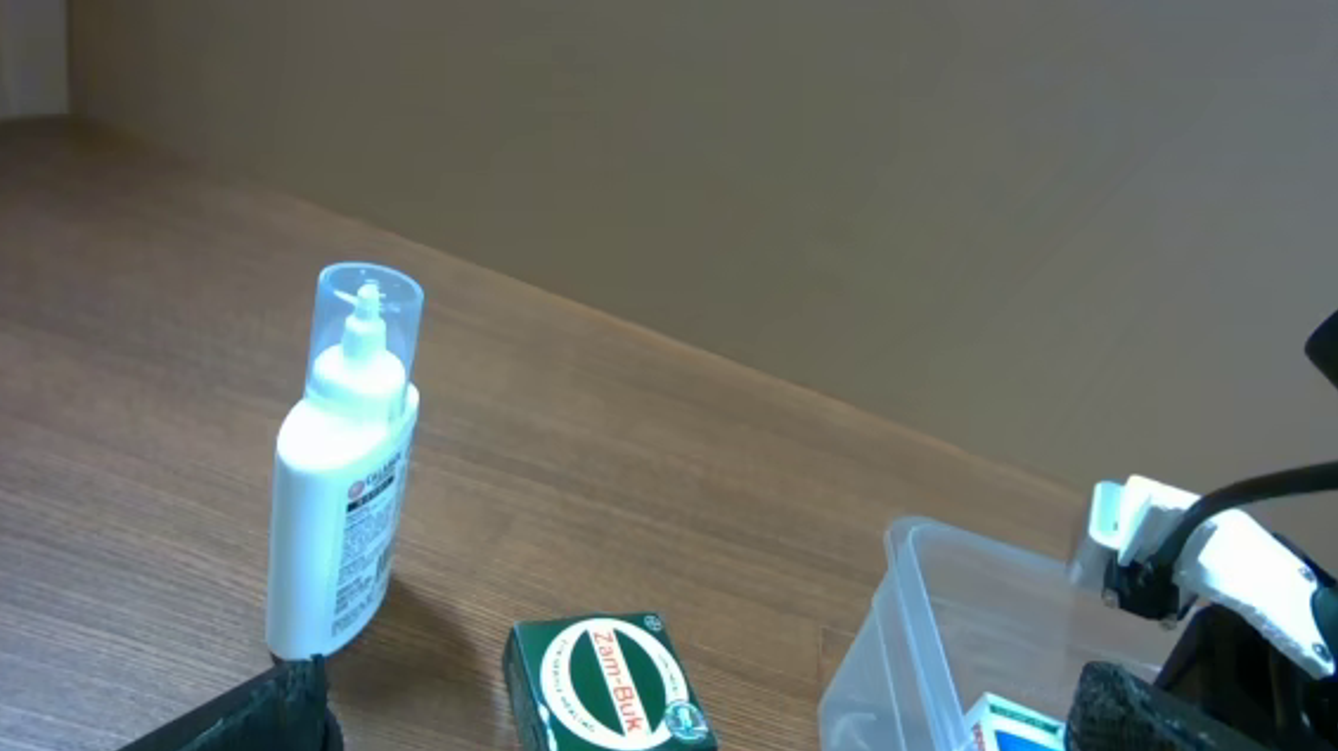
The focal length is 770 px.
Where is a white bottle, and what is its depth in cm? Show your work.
Location: (349, 427)
Edges: (278, 453), (406, 473)
Size in pixels = √((406 − 278)² + (473 − 453)²) = 130 px
Real size ≈ 4.2 cm
Depth = focal length × real size ÷ size in pixels = 770 × 4.2 ÷ 130 = 24.9 cm
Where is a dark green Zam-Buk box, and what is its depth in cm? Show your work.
Location: (616, 737)
Edges: (517, 725), (689, 688)
Size in pixels = √((689 − 517)² + (725 − 688)²) = 176 px
Real size ≈ 6.3 cm
Depth = focal length × real size ÷ size in pixels = 770 × 6.3 ÷ 176 = 27.6 cm
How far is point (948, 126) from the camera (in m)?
0.531
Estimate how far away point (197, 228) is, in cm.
51.0
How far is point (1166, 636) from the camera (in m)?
0.325
